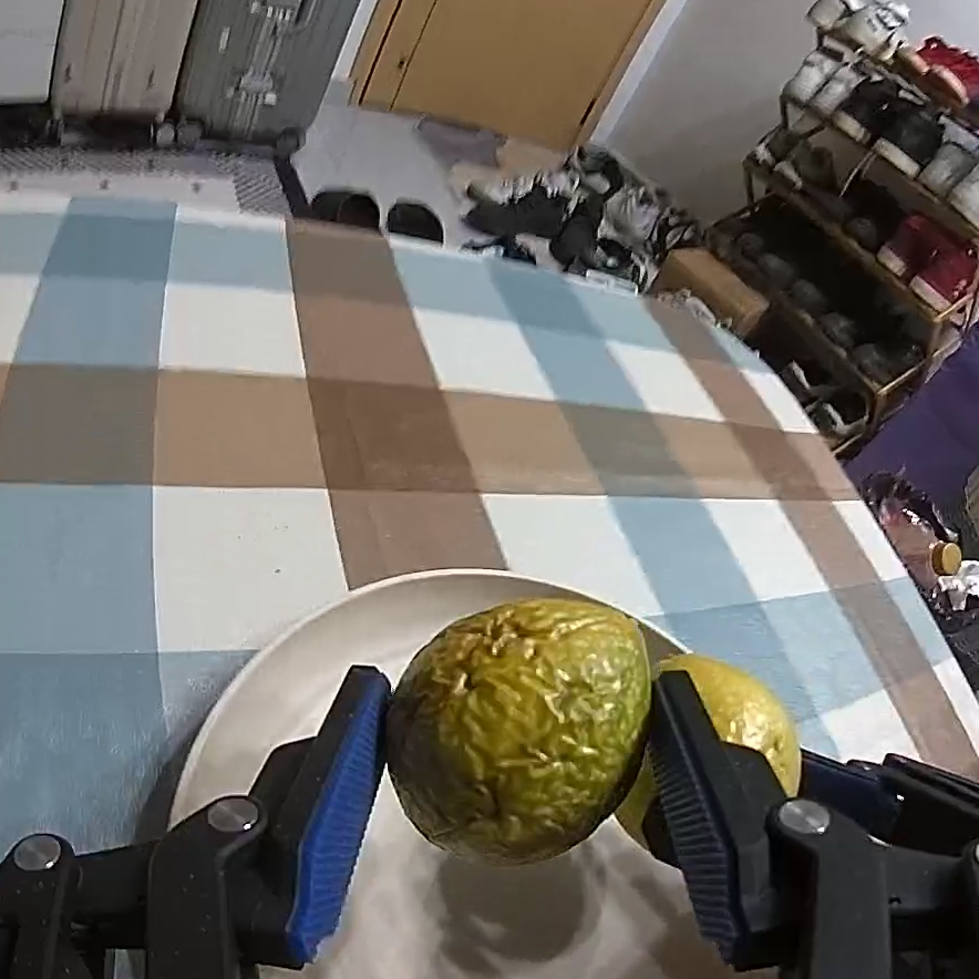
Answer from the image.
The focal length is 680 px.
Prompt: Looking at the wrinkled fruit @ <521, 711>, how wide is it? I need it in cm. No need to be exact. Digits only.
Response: 4

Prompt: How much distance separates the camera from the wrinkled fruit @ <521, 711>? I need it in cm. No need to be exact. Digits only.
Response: 10

